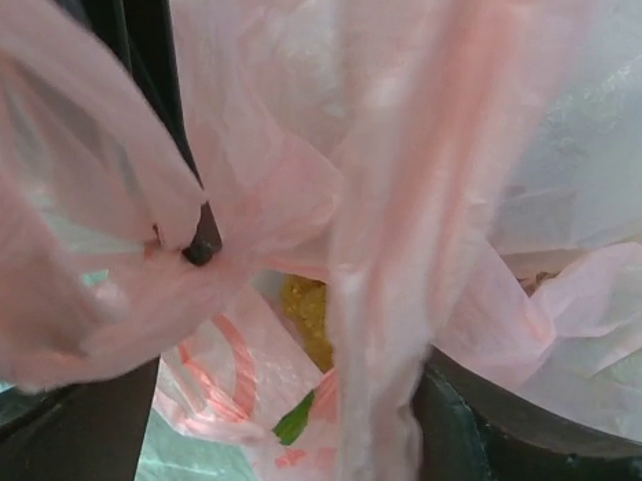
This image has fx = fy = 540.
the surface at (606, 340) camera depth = 22.1cm
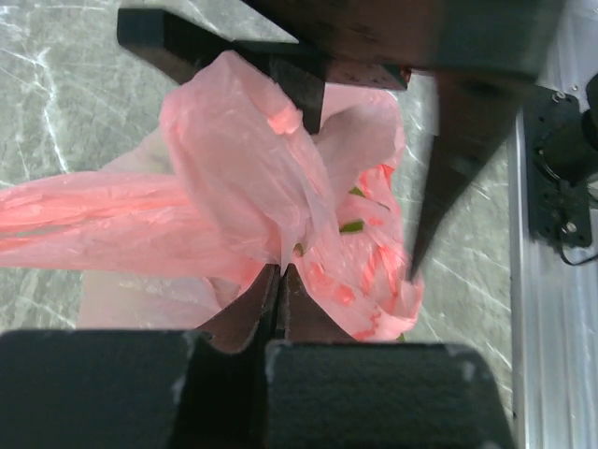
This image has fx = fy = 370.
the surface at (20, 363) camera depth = 3.2cm
